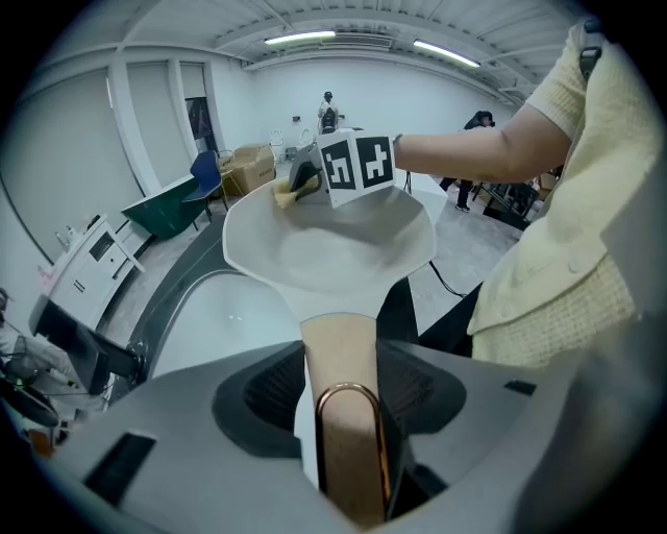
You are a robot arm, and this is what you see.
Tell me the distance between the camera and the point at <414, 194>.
Roughly 1104 mm from the viewpoint.
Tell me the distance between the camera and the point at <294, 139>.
Roughly 3360 mm from the viewpoint.
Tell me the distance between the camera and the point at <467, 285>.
Roughly 1193 mm from the viewpoint.
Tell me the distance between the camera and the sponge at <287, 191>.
Roughly 274 mm from the viewpoint.
